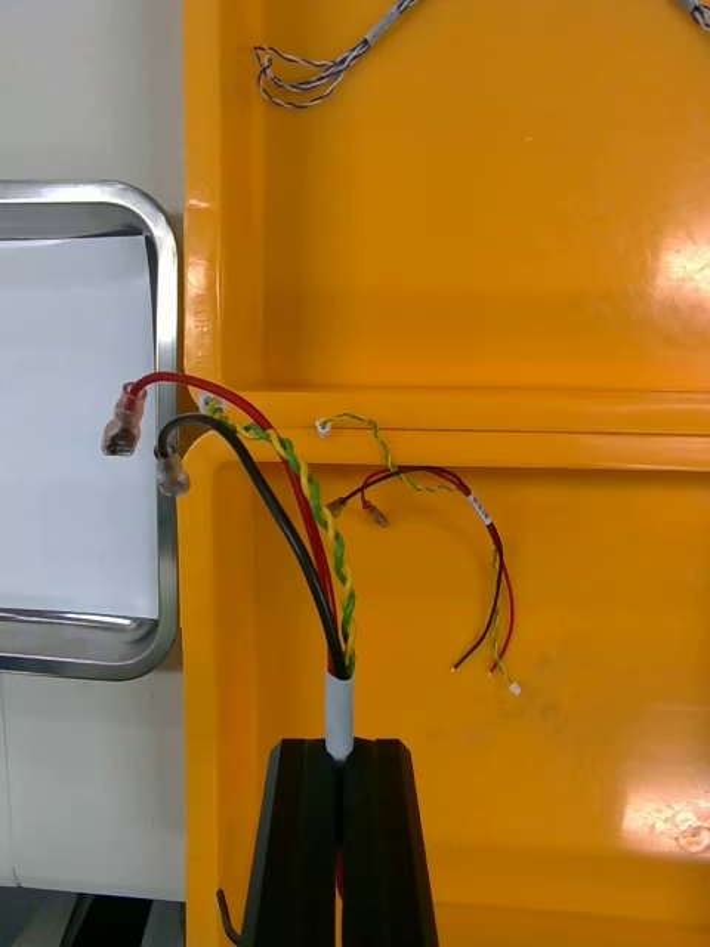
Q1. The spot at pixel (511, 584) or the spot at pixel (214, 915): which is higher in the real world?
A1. The spot at pixel (214, 915)

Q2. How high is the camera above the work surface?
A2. 31.8cm

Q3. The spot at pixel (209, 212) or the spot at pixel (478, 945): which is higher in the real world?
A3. The spot at pixel (209, 212)

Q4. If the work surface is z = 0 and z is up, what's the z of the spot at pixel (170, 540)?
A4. 2.0cm

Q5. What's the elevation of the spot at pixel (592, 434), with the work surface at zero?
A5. 6.3cm

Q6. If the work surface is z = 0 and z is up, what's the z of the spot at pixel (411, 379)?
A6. 0.0cm

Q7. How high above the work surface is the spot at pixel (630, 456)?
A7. 6.3cm

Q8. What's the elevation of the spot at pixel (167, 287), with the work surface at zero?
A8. 2.7cm

